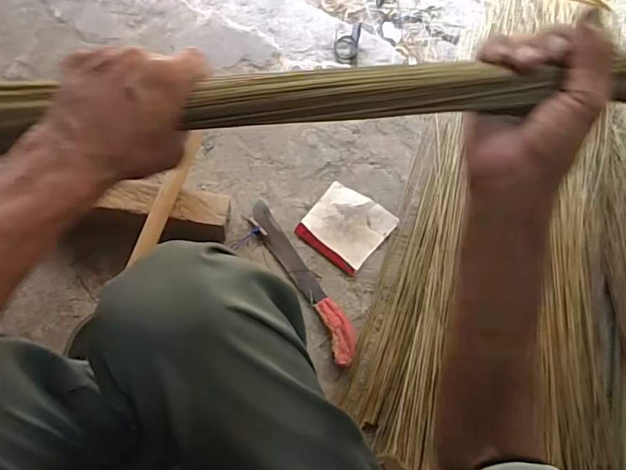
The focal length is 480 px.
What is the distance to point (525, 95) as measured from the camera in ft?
1.092

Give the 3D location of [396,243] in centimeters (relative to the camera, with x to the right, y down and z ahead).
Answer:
(14.6, 1.6, 84.1)

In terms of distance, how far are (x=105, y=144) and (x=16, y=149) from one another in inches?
2.25

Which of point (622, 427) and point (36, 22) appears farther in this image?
point (36, 22)

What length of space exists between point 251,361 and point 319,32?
3.225 feet

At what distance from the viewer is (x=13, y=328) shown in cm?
73.1

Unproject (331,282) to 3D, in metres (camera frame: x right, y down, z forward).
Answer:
(0.031, 0.083, 0.810)

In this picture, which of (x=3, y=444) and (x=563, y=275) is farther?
(x=563, y=275)

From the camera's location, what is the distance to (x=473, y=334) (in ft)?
1.185

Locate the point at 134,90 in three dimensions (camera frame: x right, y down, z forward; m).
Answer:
(-0.124, -0.099, 0.330)

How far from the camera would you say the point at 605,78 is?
0.314 metres

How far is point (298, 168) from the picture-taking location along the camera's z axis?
86.5 cm

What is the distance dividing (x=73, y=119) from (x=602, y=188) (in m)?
0.882

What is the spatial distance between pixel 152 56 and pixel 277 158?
536mm

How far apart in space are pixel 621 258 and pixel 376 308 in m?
0.427

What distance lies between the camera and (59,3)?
2.957ft

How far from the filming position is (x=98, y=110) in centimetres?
32.4

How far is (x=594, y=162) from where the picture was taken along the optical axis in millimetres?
883

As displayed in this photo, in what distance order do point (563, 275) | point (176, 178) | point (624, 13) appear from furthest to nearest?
1. point (624, 13)
2. point (563, 275)
3. point (176, 178)

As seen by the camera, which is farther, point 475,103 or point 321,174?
point 321,174

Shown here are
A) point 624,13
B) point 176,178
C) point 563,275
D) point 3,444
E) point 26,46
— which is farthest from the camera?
point 624,13

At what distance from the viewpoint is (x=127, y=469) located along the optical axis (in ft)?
1.269

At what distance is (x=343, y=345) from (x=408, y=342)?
0.108 m
